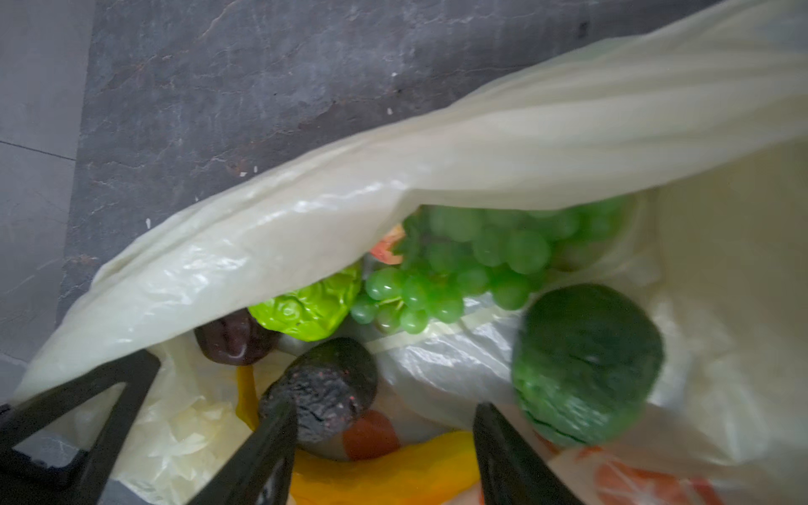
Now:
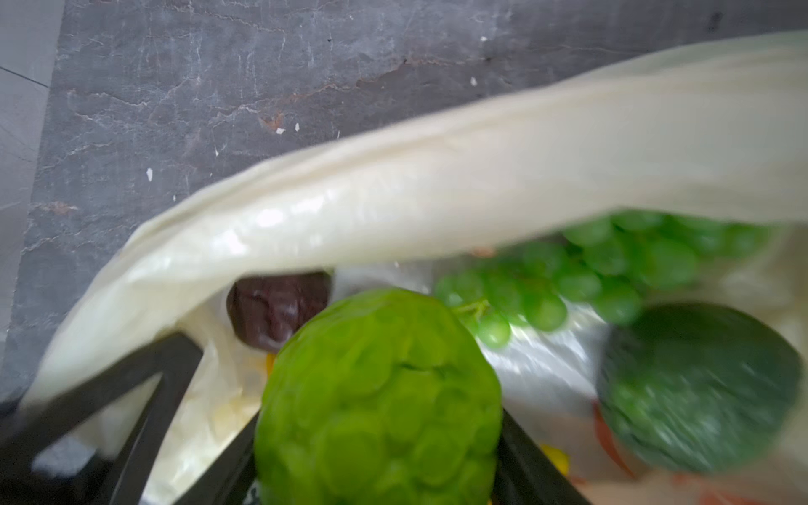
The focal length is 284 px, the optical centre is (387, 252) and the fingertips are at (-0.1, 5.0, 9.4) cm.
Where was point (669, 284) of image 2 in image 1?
[535, 270]
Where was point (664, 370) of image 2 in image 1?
[538, 350]
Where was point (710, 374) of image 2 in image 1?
[571, 349]
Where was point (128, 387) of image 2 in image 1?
[94, 393]
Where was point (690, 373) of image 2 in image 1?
[556, 351]
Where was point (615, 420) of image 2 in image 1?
[519, 401]
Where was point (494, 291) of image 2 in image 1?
[405, 287]
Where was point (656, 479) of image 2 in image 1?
[564, 455]
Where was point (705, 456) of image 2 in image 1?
[582, 426]
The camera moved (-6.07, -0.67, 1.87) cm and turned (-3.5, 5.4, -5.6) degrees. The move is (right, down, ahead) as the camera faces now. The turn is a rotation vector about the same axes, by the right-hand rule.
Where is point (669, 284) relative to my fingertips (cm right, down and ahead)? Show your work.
In image 1: (535, 270)
Lens distortion: small
Without the rotation = (535, 270) rotated by (3.5, -5.4, 5.6) degrees = (501, 265)
Disparity in x = 501 − 669 = -168 px
Pixels from centre = 501 − 387 = 114 px
Depth = (focal length × move right − pixels from centre × move ahead) / disparity = (284 × (-6.07) − 114 × 1.87) / (-168) = (-1723.88 − 213.18) / (-168) = -1937.06 / (-168) = 11.5 cm
Right of the camera = (x − centre x) × depth / focal length = (669 − 387) × 11.5 / 284 = 11.4 cm
Down from the camera = (y − centre y) × depth / focal length = (284 − 252) × 11.5 / 284 = 1.3 cm
Offset = (right, down, depth) − fingertips = (11.4, 1.3, 11.5) − (-0.1, 5.0, 9.4) = (11.5, -3.7, 2.1) cm
Between the fingers? no
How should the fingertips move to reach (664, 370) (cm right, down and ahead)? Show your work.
In image 1: (538, 350)
Lens distortion: small
Without the rotation = (538, 350) rotated by (3.5, -5.4, 5.6) degrees = (494, 339)
Disparity in x = 494 − 664 = -170 px
Pixels from centre = 494 − 387 = 107 px
Depth = (focal length × move right − pixels from centre × move ahead) / disparity = (284 × (-6.07) − 107 × 1.87) / (-170) = (-1723.88 − 200.09) / (-170) = -1923.97 / (-170) = 11.3 cm
Right of the camera ≈ 11.1 cm
Down from the camera ≈ 4.4 cm
Offset = (right, down, depth) − fingertips = (11.1, 4.4, 11.3) − (-0.1, 5.0, 9.4) = (11.2, -0.6, 1.9) cm
Between the fingers? no
